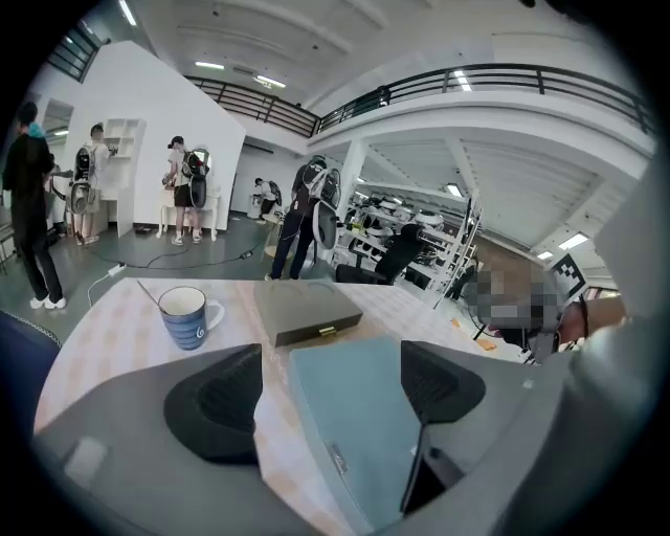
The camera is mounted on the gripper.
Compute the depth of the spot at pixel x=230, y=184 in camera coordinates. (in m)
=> 2.11 m
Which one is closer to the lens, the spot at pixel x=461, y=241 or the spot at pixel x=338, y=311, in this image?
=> the spot at pixel x=338, y=311
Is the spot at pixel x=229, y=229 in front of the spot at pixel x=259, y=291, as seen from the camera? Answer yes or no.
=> no
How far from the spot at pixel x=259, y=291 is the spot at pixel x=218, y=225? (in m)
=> 2.69 m
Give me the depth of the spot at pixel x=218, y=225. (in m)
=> 2.26 m
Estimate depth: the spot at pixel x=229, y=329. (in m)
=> 0.27 m
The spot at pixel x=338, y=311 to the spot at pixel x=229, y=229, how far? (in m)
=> 3.11 m
